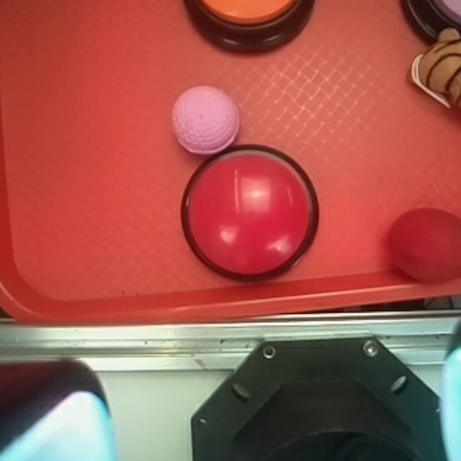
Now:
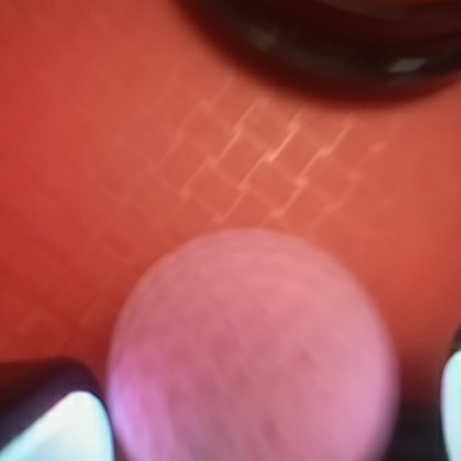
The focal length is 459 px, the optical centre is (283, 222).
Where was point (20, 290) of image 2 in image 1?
[155, 111]
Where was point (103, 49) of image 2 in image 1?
[180, 38]
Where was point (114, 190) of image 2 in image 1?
[183, 82]
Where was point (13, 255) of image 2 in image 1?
[153, 101]
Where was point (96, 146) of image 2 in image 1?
[178, 69]
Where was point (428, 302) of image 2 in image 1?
[283, 119]
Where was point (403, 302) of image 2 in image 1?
[274, 119]
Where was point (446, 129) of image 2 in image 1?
[294, 62]
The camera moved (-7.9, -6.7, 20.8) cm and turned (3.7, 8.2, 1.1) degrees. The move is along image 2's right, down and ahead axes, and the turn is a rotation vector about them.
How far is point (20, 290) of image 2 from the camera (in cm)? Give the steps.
Match in image 1: (155, 111)
Lens distortion: too large to triangulate
Estimated depth ~ 8.9 cm
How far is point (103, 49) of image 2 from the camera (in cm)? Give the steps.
Match in image 1: (180, 38)
Lens distortion: too large to triangulate
Estimated depth ~ 9.8 cm
